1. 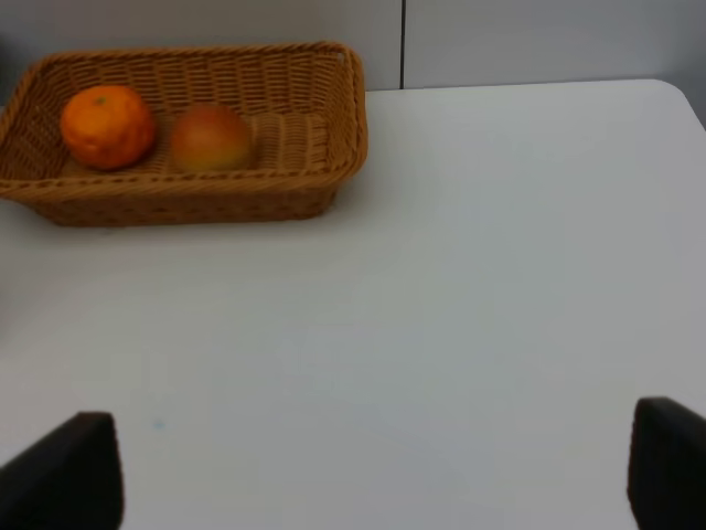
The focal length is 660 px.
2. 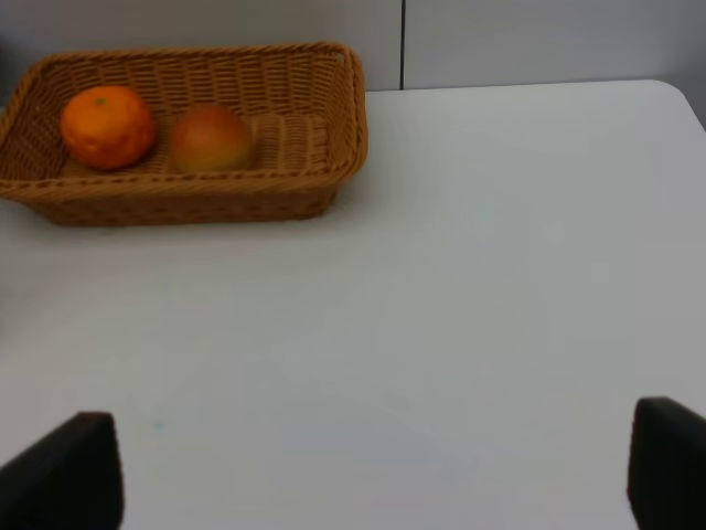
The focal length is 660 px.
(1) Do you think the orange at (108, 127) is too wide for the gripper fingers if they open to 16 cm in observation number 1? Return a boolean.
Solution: False
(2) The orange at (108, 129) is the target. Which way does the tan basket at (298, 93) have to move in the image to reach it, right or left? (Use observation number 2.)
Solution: Left
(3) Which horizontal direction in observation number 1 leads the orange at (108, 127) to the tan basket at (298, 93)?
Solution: Right
